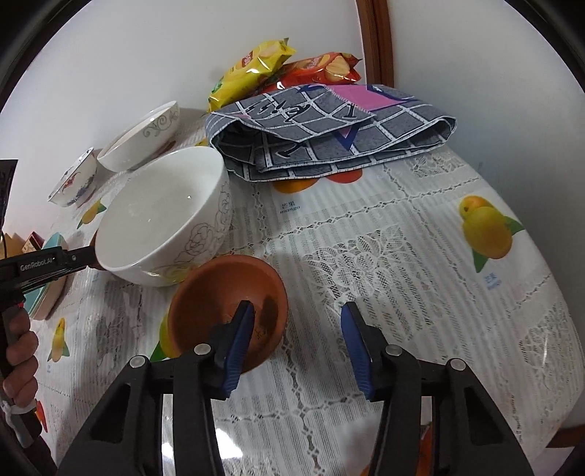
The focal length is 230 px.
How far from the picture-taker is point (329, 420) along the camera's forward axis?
9.5cm

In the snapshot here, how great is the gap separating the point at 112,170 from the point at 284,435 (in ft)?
1.54

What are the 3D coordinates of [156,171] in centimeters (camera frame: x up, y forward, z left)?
(7.3, 17.1, 13.0)

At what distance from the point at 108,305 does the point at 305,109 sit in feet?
1.02

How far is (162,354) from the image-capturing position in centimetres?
12.8

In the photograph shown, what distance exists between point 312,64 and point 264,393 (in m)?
0.44

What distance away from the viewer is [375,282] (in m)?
0.14

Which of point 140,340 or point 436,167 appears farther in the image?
point 436,167

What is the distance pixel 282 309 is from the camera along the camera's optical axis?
0.346ft

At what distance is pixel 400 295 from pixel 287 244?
8.6 centimetres

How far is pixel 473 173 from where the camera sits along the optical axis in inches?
6.78

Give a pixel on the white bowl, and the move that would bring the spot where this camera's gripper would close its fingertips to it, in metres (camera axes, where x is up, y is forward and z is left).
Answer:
(161,220), offset (0.064, 0.052, 0.127)

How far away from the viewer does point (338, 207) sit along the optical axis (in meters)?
0.18

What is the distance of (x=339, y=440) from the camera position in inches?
3.41

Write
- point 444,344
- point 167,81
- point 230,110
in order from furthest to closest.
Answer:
point 167,81 → point 230,110 → point 444,344

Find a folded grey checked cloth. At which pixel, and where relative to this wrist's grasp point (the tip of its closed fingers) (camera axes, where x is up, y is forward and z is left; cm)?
(329, 128), offset (15.4, 6.7, -3.1)

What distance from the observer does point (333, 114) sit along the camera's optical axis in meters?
0.22

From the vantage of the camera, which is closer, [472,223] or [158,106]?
[472,223]

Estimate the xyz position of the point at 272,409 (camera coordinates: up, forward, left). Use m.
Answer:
(-0.089, 0.102, 0.014)
